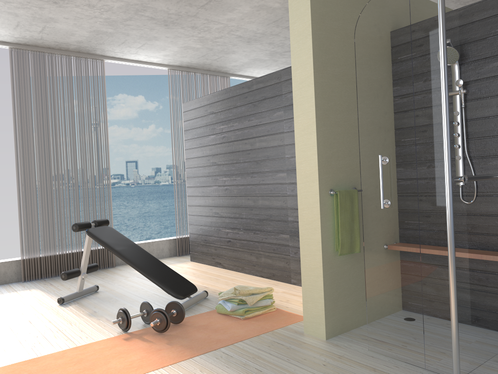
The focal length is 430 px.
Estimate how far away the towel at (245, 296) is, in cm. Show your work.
Opposite edges: (218, 292), (266, 295)
Actual span ≈ 39.2 cm
Span in pixels = √((266 − 218)² + (295 − 292)²) = 48 px
Distance from the camera = focal length × actual span / span in pixels = 430 × 39.2 / 48 = 351.2 cm
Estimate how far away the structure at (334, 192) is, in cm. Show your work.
Opposite edges: (329, 192), (362, 190)
Actual span ≈ 22.7 cm
Span in pixels = √((362 − 329)² + (192 − 190)²) = 33 px
Distance from the camera = focal length × actual span / span in pixels = 430 × 22.7 / 33 = 295.8 cm
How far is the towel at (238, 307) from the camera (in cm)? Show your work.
Opposite edges: (218, 303), (272, 302)
Actual span ≈ 43.8 cm
Span in pixels = √((272 − 218)² + (303 − 302)²) = 54 px
Distance from the camera = focal length × actual span / span in pixels = 430 × 43.8 / 54 = 348.8 cm
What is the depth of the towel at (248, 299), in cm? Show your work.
Opposite edges: (219, 299), (272, 294)
Actual span ≈ 43.2 cm
Span in pixels = √((272 − 219)² + (299 − 294)²) = 53 px
Distance from the camera = focal length × actual span / span in pixels = 430 × 43.2 / 53 = 350.5 cm
